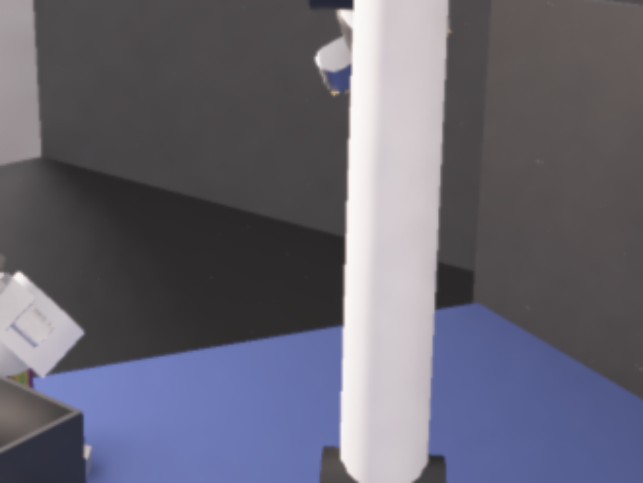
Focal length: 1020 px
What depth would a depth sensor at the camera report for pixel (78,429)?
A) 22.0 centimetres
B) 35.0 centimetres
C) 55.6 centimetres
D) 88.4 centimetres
D
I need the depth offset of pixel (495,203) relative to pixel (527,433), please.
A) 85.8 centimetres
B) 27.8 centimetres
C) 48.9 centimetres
B
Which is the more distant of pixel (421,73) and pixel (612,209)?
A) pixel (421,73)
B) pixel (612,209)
B
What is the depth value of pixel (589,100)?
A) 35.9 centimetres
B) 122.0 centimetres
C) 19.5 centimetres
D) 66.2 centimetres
B
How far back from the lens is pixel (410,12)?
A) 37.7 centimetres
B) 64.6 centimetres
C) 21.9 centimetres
B
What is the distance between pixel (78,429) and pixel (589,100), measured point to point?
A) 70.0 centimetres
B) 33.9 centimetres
A
